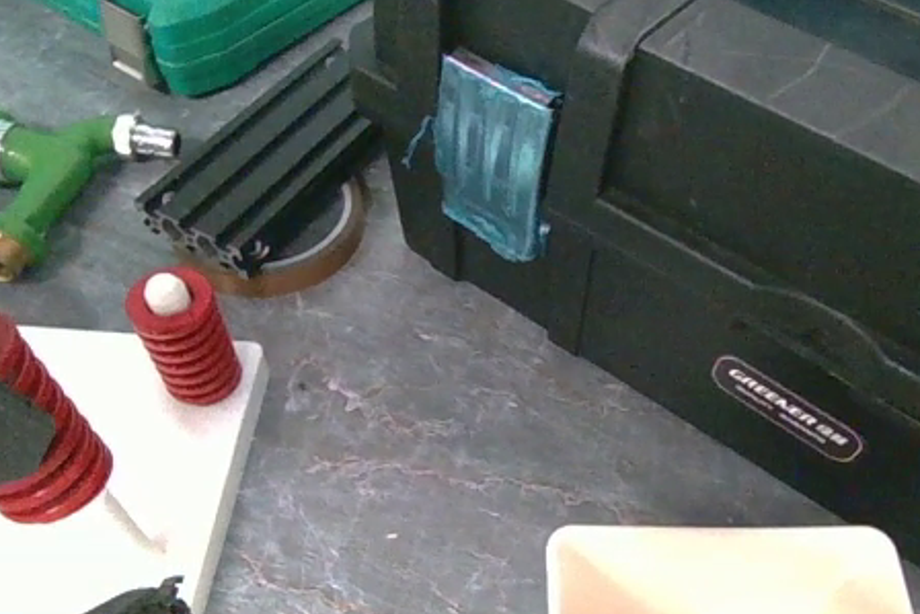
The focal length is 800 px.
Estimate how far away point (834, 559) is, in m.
0.252
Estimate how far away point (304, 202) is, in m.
0.372
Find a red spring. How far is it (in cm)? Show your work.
Position in the image: (189, 348)
Edges: (151, 354), (223, 319)
Apparent span = sqrt((223 - 151)**2 + (354 - 319)**2) = 80 px
Real span ~ 2.8 cm
Distance from the camera = focal length * real span / apparent span = 800 * 2.8 / 80 = 28.0 cm
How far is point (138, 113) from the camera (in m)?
0.434
